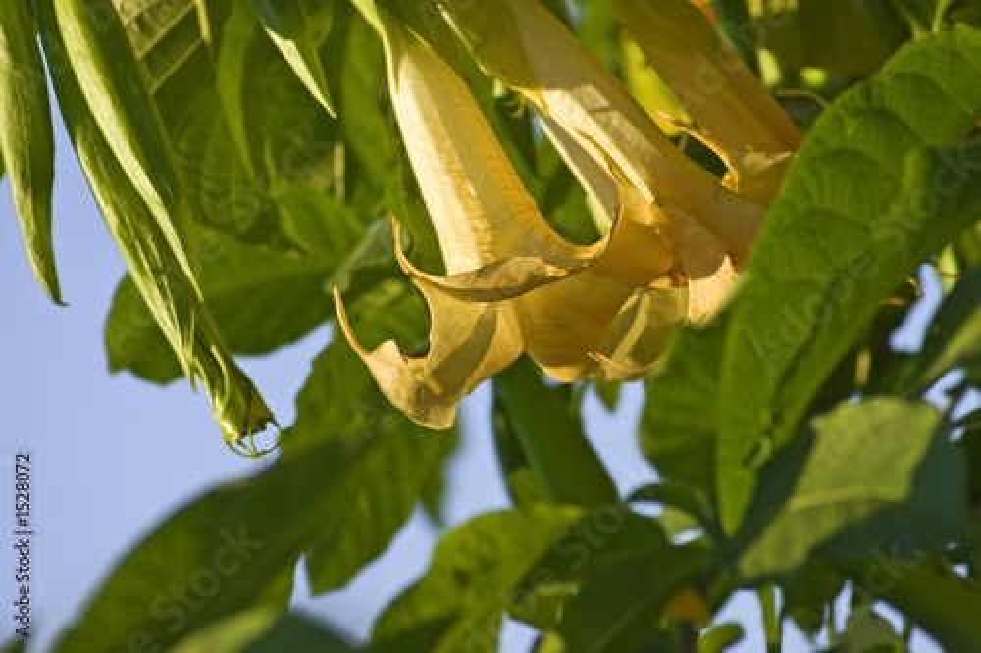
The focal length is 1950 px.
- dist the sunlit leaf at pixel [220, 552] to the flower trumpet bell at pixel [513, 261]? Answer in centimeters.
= 20
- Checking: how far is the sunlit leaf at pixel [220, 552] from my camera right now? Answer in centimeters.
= 87
